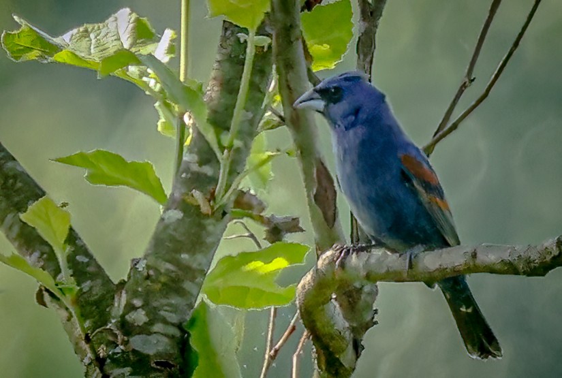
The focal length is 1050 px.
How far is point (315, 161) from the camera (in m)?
0.423
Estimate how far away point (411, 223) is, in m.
0.521
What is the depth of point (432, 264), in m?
0.381
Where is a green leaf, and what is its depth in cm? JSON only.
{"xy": [118, 171], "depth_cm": 45.3}
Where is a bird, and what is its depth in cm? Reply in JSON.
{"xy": [395, 190], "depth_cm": 51.8}
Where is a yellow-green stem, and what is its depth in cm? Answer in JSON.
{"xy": [237, 115], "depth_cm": 44.9}
